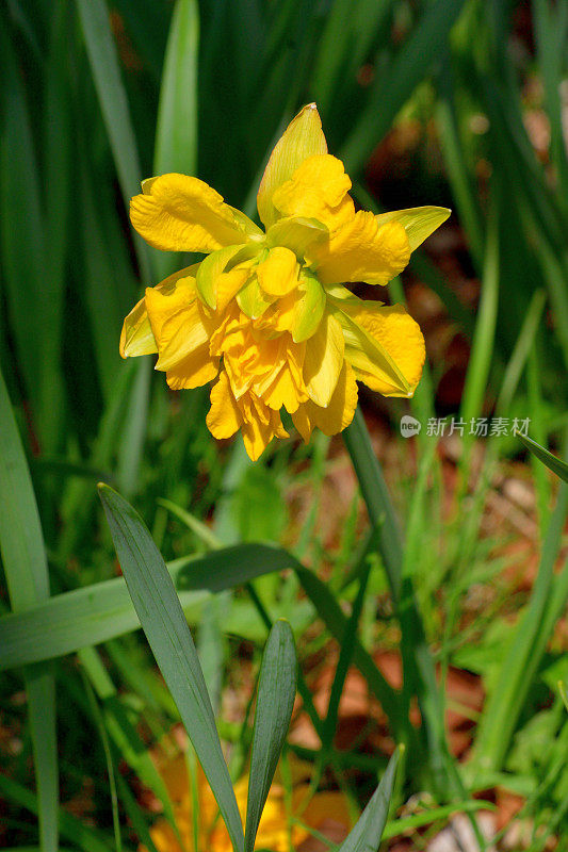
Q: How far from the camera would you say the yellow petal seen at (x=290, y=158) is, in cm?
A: 18 centimeters
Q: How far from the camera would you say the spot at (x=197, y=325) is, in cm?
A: 19 centimeters
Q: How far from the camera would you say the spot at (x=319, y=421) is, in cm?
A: 19 centimeters
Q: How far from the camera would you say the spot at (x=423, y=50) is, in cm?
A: 27 centimeters
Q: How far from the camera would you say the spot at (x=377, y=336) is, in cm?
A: 18 centimeters
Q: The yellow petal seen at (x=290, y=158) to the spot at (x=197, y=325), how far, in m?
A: 0.03 meters
